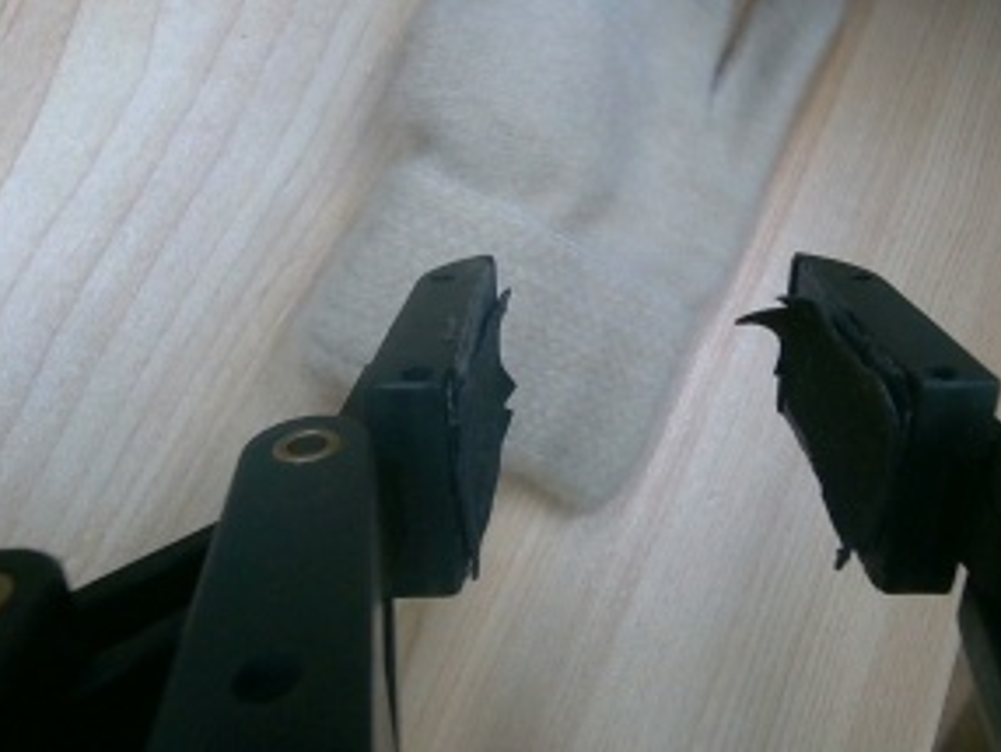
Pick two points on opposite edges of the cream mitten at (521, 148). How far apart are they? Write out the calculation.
True size ≈ 9.4 cm
Opposite edges: (394, 95), (742, 241)
Size in the image = sqrt((742 - 394)^2 + (241 - 95)^2) = 377 px
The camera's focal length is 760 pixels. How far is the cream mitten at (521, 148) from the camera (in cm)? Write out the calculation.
Depth = focal length * true size / size in the image = 760 * 9.4 / 377 = 18.9 cm
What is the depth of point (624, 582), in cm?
17.1
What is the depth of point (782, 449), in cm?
18.9
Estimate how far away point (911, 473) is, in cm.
7.9
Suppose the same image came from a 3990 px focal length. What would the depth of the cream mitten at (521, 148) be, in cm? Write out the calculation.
Depth = focal length * true size / size in the image = 3990 * 9.4 / 377 = 99.5 cm
